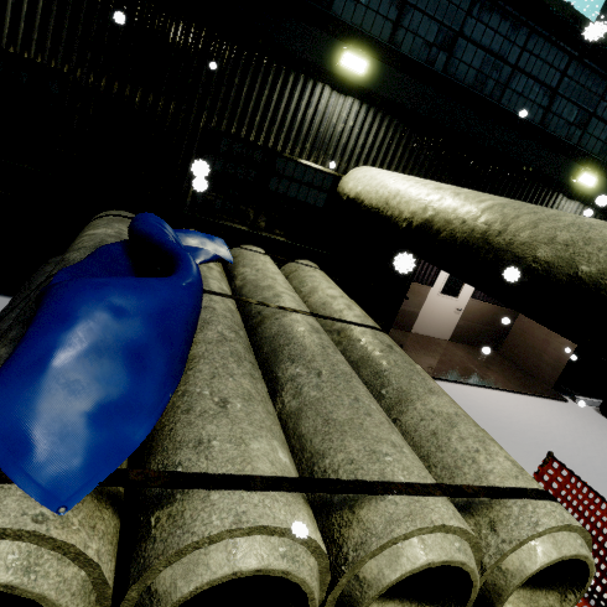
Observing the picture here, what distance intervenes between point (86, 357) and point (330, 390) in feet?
6.32

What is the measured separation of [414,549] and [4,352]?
106 inches

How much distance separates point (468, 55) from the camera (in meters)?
7.12

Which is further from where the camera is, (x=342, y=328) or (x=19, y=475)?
(x=342, y=328)

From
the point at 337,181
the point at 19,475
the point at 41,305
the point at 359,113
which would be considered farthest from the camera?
the point at 337,181

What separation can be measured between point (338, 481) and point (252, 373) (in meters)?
1.14

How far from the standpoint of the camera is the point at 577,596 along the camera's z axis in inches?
120

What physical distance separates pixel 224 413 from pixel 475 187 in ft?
25.0

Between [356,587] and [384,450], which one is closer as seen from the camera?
[356,587]

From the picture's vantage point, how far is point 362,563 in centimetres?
228

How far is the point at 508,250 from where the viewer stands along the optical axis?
12.3ft

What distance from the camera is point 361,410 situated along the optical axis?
125 inches

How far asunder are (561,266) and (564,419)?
28.2 ft

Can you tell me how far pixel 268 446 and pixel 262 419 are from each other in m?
0.25

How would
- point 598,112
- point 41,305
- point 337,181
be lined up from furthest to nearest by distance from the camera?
point 598,112 > point 337,181 > point 41,305

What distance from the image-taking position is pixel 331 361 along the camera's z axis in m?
3.80

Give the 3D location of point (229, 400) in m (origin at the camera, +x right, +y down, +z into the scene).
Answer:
(-0.50, 0.63, 2.67)

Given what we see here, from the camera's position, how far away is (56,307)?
2.15 m

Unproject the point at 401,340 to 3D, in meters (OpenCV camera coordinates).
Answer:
(2.66, 0.95, 11.04)

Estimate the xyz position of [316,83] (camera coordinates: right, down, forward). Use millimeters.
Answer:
(208, -3707, 6381)

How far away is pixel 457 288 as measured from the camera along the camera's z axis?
11.9 m

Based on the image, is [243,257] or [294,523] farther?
[243,257]

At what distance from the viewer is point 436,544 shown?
2340 mm
